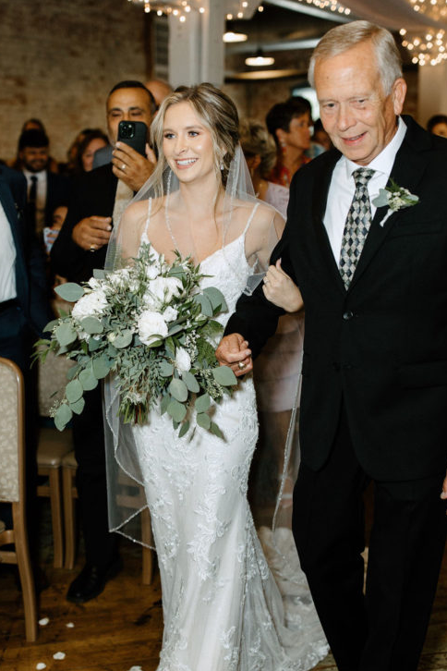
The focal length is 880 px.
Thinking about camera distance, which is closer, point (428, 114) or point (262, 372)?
point (262, 372)

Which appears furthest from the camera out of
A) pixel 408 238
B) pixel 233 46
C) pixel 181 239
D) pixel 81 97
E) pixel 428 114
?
pixel 233 46

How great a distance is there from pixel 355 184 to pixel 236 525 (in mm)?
1073

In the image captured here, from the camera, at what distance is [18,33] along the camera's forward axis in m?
10.3

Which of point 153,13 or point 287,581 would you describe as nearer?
point 287,581

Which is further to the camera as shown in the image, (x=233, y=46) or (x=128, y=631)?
(x=233, y=46)

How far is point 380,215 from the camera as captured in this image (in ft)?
7.14

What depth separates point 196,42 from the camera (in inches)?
230

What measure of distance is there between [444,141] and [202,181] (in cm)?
78

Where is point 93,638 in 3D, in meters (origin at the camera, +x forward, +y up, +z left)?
(3.20, -1.11, 0.48)

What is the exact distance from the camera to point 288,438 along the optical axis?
2.95 metres

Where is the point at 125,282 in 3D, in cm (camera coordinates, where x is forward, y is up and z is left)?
(234, 14, 26)

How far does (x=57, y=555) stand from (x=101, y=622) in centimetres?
57

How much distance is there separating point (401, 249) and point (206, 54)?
408cm

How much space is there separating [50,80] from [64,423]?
921 centimetres

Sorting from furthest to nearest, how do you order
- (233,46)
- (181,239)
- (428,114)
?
(233,46)
(428,114)
(181,239)

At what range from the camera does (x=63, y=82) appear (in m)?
10.9

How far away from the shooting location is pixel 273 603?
2.93 m

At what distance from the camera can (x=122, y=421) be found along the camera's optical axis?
2.76 metres

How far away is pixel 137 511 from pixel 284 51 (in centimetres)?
1260

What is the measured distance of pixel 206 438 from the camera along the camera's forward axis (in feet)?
8.60

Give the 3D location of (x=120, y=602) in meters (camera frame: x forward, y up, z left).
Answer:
(3.50, -1.07, 0.41)

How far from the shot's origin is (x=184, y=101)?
2.62 meters
